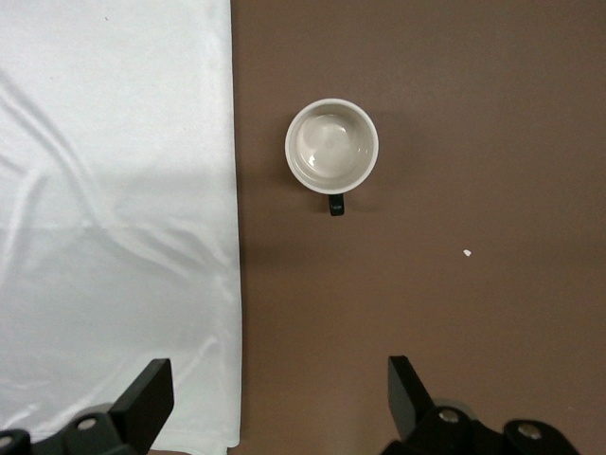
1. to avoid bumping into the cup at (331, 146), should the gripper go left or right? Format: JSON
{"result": "left"}
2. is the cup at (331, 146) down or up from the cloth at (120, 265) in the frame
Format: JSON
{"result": "up"}
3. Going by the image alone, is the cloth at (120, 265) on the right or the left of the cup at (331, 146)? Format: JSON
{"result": "left"}
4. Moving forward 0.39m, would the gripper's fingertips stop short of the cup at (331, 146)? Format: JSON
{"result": false}
